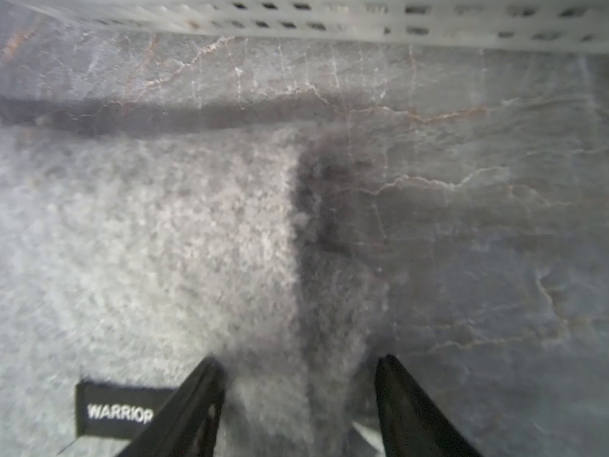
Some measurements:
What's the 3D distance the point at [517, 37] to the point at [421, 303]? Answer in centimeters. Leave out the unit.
8.4

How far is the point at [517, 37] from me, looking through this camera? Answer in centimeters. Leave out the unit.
8.3

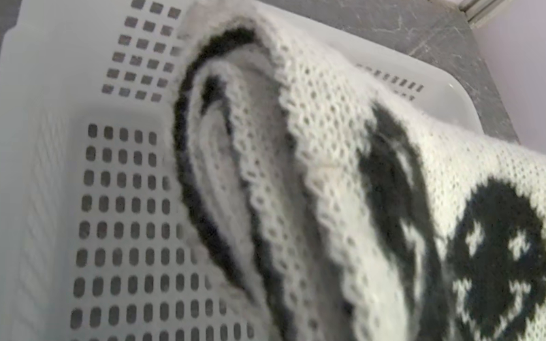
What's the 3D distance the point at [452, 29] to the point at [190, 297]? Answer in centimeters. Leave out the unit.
53.9

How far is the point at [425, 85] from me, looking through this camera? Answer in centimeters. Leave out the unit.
36.0

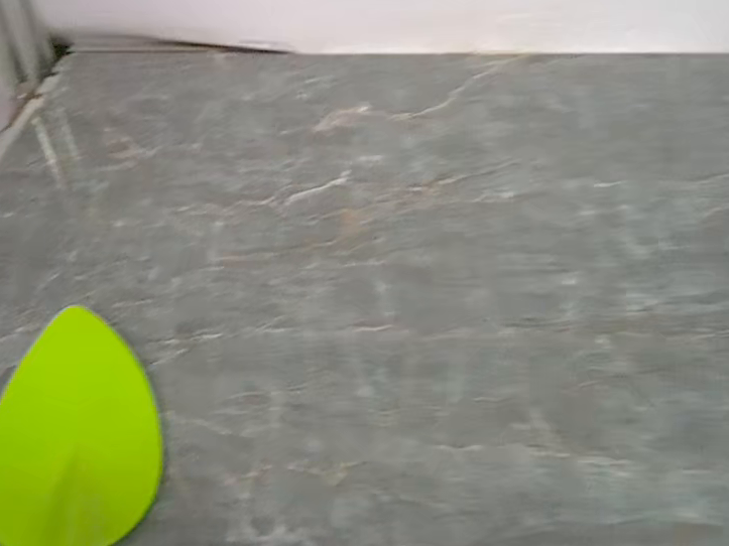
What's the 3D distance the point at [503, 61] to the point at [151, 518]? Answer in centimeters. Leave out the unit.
33.2

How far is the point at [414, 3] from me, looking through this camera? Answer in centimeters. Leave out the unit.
45.4

